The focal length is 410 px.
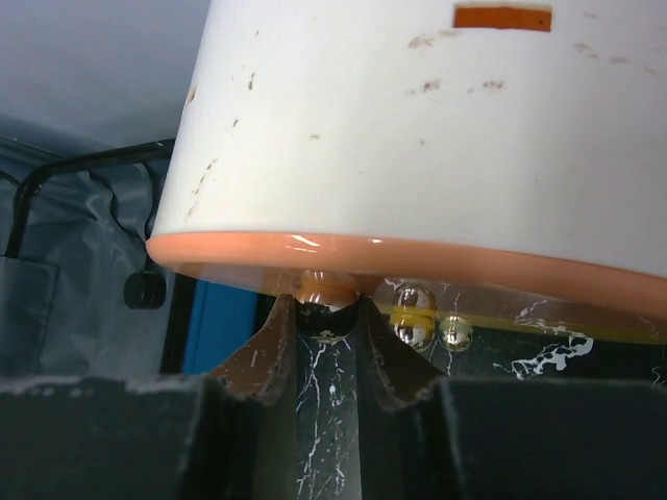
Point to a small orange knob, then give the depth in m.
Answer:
(324, 286), 0.125 m

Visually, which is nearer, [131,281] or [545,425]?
[545,425]

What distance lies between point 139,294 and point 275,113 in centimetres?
46.4

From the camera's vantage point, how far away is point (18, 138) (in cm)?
59.8

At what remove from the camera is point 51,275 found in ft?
1.936

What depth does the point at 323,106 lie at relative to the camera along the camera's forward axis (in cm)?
9.7

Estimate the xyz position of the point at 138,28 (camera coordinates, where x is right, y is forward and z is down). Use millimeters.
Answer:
(-152, 307, -172)

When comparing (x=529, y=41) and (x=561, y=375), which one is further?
(x=561, y=375)

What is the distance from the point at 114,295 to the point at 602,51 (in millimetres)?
600

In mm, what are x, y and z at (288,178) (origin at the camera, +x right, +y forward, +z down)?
(-12, 97, -18)

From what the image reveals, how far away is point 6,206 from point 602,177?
755 millimetres

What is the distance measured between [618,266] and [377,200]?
0.165 ft

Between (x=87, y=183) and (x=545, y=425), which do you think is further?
(x=87, y=183)

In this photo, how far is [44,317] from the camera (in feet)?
1.919

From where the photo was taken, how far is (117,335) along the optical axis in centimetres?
53.9

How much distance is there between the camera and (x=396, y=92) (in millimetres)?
91

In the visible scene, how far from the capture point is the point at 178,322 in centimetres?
32.9

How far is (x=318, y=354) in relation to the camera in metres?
0.388
